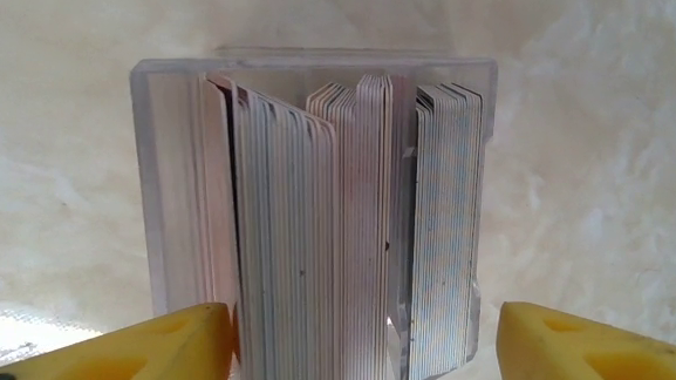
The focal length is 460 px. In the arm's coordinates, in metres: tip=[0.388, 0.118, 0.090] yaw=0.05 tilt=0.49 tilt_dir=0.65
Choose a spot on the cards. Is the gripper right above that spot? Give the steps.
Cards: at (328, 239)
Spot straight below the gripper: (351, 306)
Gap right in the image: about -0.005 m
Gap up in the image: about 0.016 m
Image right, in the arm's axes = (cos(yaw), sin(yaw)) = (cos(0.05), sin(0.05)) = (0.999, 0.050)
Image up, in the arm's axes = (-sin(yaw), cos(yaw)) = (-0.050, 0.999)
Move = gap right * image right + gap up * image up = -0.005 * (0.999, 0.050) + 0.016 * (-0.050, 0.999) = (-0.006, 0.016) m
Goal = tip + move = (0.388, 0.118) + (-0.006, 0.016) = (0.382, 0.134) m
Length of the move = sqrt((-0.006)^2 + 0.016^2) = 0.017 m
Lined up (within 0.02 m)? 0.017 < 0.02, so yes
